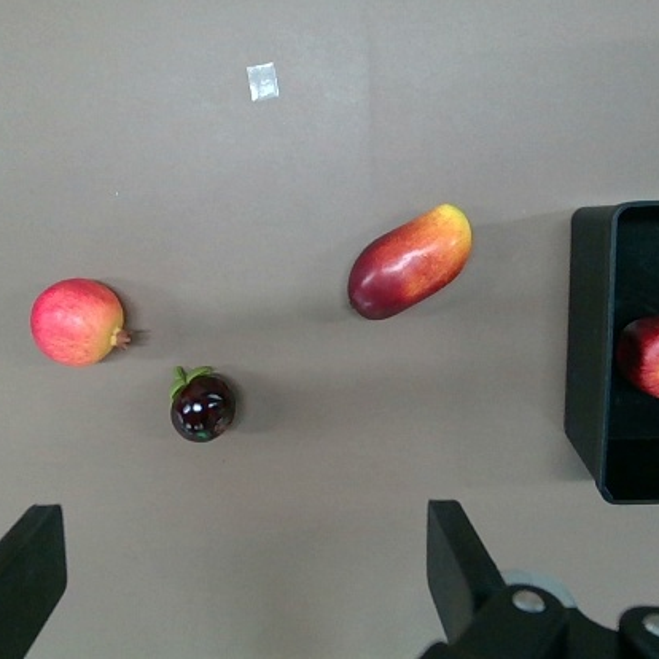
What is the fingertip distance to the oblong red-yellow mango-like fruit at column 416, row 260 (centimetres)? About 36.9 centimetres.
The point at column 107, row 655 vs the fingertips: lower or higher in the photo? Lower.
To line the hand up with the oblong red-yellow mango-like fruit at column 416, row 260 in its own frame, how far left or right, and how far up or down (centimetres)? Right 11.4 centimetres / up 5.1 centimetres.
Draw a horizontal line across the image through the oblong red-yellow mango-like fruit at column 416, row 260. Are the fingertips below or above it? Below.
